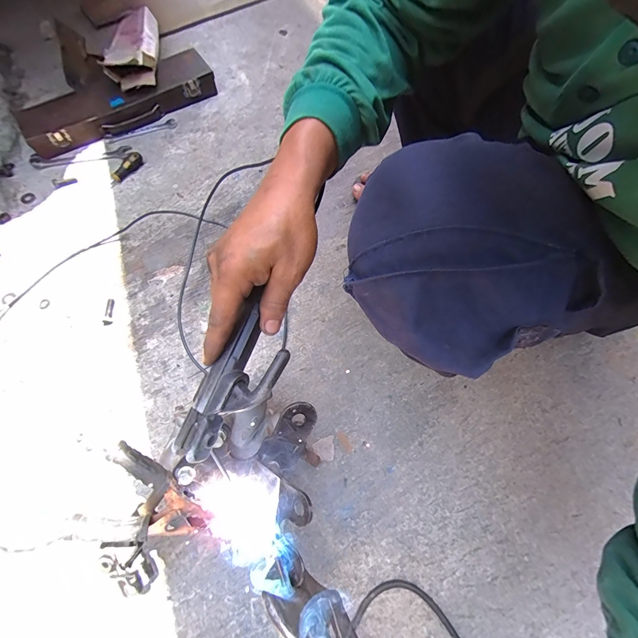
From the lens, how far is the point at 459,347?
8.11 inches

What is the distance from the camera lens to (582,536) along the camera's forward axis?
0.45 metres

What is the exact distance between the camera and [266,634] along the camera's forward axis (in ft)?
1.35

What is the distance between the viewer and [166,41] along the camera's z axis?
0.90 metres

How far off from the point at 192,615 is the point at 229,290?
46.1 centimetres

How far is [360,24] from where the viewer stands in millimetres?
273

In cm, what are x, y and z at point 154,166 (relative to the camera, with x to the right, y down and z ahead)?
(-37.6, -34.8, 72.2)

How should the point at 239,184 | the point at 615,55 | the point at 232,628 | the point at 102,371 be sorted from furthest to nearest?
the point at 239,184, the point at 102,371, the point at 232,628, the point at 615,55

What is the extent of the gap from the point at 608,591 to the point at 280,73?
1.10 meters

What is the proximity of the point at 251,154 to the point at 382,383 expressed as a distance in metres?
0.58

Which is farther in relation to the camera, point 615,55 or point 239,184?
point 239,184

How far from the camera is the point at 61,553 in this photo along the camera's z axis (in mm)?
449

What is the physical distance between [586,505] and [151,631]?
2.066 feet

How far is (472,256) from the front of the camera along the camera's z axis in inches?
7.19

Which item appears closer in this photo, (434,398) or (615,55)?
(615,55)

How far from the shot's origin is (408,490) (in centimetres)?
46.6

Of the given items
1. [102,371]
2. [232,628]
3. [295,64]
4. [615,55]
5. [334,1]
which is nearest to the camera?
[615,55]

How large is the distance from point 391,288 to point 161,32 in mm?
1183

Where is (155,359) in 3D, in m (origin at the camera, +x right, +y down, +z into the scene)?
(-0.280, 0.069, 0.543)

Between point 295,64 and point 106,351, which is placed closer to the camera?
point 106,351

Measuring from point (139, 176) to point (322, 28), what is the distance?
599mm

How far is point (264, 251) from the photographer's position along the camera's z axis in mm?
235

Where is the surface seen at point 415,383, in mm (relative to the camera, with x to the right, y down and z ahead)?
(158, 107, 521)
